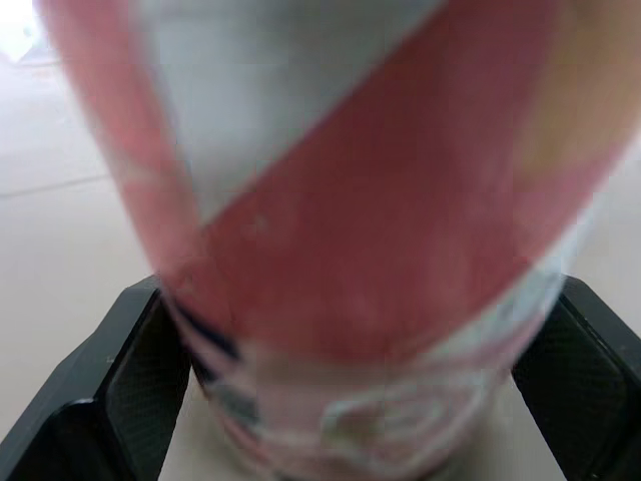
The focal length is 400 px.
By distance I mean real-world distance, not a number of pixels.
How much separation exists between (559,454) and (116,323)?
8.1cm

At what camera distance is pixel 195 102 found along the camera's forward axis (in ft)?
0.256

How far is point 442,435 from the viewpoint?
71mm

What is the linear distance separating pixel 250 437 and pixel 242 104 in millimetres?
61

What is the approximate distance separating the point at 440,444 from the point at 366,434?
0.066 ft

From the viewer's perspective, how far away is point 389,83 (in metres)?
0.074

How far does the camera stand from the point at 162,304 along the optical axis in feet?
0.235

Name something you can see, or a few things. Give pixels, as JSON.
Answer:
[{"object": "tube", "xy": [341, 229]}]

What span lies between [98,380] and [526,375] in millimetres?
75

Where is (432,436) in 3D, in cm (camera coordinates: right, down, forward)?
(2.0, 3.6, 7.0)

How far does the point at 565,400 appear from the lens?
0.068 m

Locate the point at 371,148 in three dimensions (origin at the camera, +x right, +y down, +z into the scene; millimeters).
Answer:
(8, -15, 67)

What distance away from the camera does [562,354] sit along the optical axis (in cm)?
6.8

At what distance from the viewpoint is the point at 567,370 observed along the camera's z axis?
6.7 centimetres

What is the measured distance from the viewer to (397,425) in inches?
2.44
